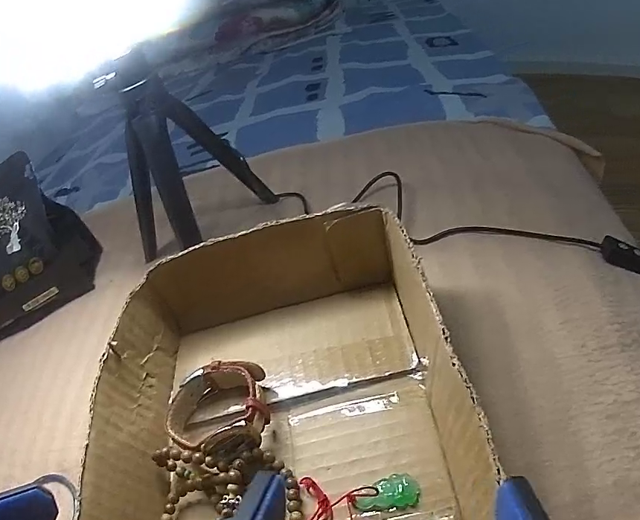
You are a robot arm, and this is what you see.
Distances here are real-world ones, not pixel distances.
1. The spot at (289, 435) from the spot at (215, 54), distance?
993 millimeters
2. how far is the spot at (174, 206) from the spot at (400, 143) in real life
244 millimeters
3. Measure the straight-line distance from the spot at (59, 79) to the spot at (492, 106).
1032 millimeters
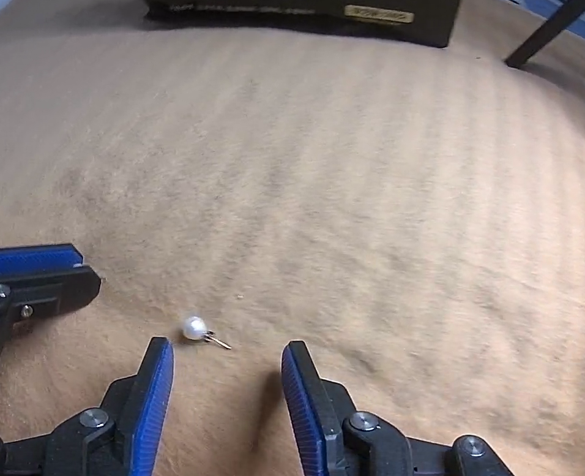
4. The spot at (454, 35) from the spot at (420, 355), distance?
247 millimeters
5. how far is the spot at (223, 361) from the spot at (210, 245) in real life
49 millimeters
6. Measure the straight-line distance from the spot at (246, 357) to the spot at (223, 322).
16 millimeters
